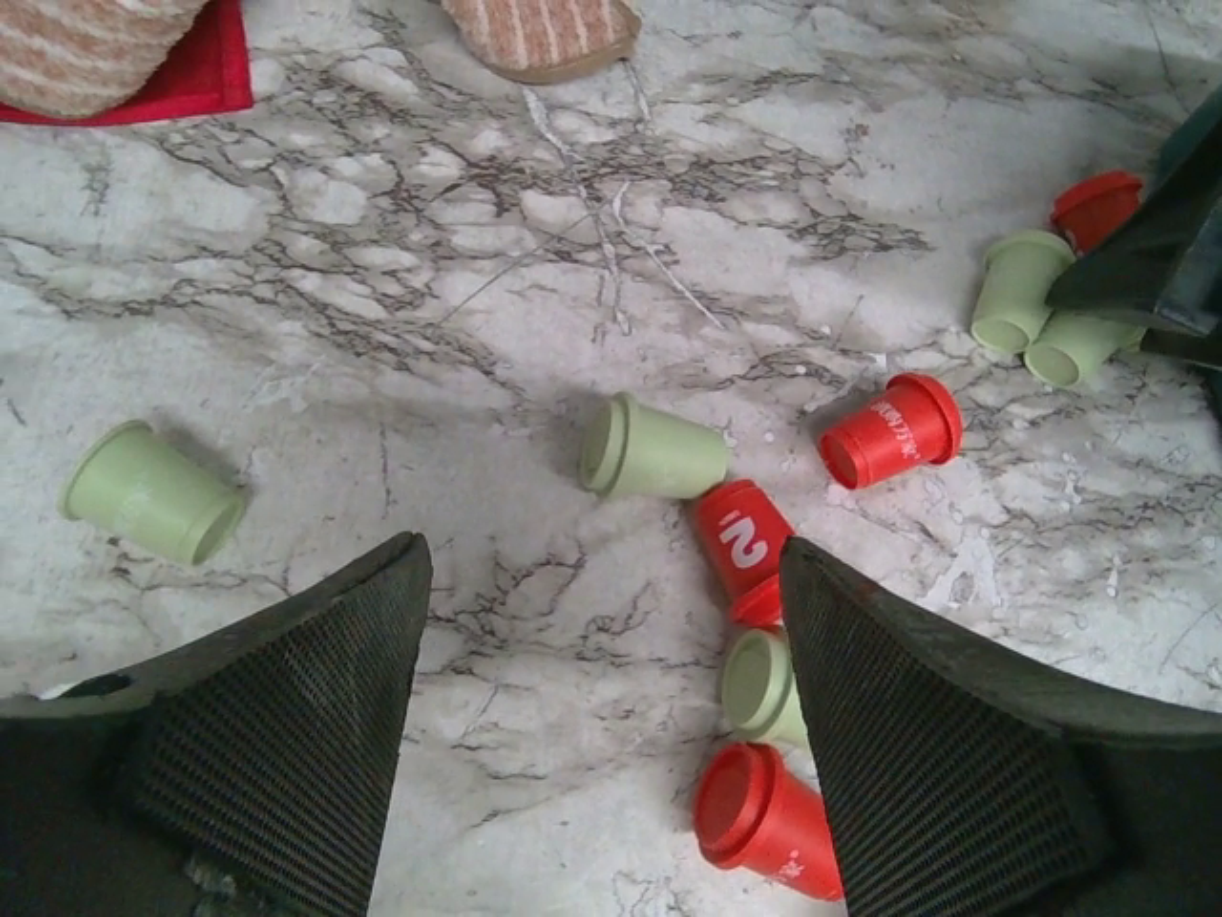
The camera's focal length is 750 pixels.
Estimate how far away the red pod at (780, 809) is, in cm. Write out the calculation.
Physical size: about 2.8 cm
Edge pixels: (760, 874), (791, 774)
Size in the image = sqrt((791 - 760)^2 + (874 - 774)^2) = 105 px
Depth = focal length * physical size / size in the image = 750 * 2.8 / 105 = 20.0 cm
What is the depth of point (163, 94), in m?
0.284
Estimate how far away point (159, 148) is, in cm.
28.0
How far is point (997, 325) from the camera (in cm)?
30.2
